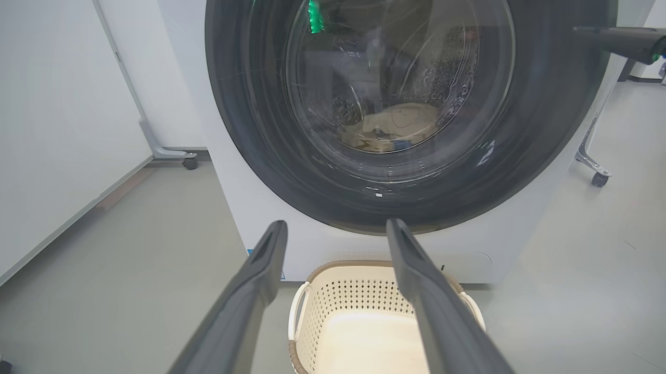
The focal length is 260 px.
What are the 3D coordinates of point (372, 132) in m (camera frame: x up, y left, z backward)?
(0.105, -0.061, -0.398)

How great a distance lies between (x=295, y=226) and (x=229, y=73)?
28.2 cm

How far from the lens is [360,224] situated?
0.421 meters

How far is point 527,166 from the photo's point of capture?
0.329 meters

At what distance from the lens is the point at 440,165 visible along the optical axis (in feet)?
1.260

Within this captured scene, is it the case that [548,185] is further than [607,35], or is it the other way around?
[548,185]

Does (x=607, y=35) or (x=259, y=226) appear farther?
(x=259, y=226)

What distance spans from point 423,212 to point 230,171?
319mm

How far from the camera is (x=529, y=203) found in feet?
1.345

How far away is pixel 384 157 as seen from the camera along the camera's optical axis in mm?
393

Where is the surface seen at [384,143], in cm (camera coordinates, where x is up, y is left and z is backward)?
(8.8, -8.0, -39.8)

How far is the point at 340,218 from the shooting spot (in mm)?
419

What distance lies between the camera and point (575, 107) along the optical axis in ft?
0.928

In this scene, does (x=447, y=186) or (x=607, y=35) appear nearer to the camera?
(x=607, y=35)

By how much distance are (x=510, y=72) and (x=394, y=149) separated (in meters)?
0.172

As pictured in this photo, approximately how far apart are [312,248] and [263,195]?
133mm

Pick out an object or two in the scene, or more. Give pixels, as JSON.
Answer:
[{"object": "black panel caster", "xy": [190, 163]}, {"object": "black wheel", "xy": [599, 180]}, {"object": "white partition panel", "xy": [51, 115]}]

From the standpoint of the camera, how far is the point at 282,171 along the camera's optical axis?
1.237ft
